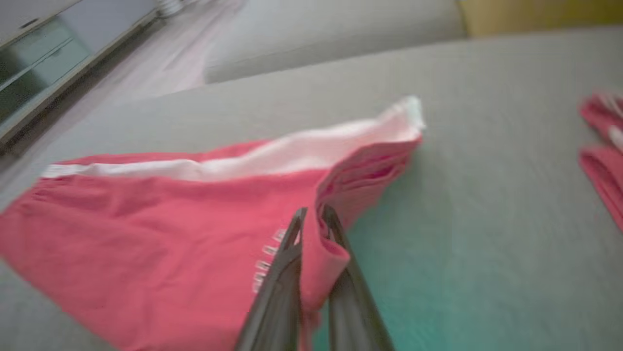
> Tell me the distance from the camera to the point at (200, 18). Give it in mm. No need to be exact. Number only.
2226
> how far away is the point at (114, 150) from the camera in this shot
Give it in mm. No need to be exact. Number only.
304
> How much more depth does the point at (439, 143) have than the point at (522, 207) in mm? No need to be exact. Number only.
39
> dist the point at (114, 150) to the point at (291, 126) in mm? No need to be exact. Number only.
248
